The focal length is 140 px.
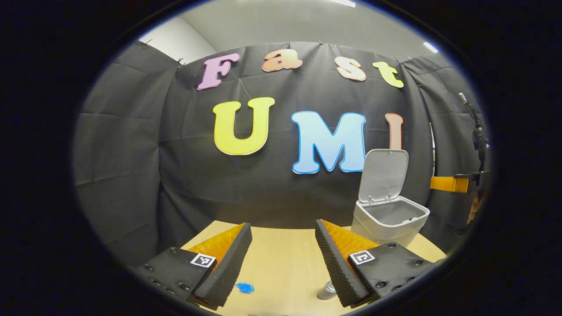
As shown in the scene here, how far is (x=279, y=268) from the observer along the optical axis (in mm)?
388

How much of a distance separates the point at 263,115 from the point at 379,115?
0.604 metres

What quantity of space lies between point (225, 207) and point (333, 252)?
0.756 m

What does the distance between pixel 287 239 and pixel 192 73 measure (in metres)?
1.415

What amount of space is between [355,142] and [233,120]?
0.613m

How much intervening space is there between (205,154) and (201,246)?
2.374ft

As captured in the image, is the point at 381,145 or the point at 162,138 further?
the point at 162,138

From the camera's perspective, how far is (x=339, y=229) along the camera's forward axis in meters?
0.112

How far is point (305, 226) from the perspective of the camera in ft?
2.164

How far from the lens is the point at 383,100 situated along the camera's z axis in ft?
1.824

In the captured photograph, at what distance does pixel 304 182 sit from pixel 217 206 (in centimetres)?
51.6

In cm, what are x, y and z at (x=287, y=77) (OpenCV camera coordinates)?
(3.5, -51.7, 63.3)

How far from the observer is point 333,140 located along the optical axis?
0.597 m

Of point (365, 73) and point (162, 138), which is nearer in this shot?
point (365, 73)

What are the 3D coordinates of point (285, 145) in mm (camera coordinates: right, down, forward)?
(19, -87, 638)

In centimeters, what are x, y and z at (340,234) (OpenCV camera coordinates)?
(5.4, 7.5, 10.4)

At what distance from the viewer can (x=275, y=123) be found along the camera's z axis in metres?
0.643

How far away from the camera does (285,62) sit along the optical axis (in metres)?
0.631

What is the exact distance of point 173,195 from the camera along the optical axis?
2.423 feet

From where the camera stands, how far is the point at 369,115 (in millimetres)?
571

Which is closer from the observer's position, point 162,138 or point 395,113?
point 395,113
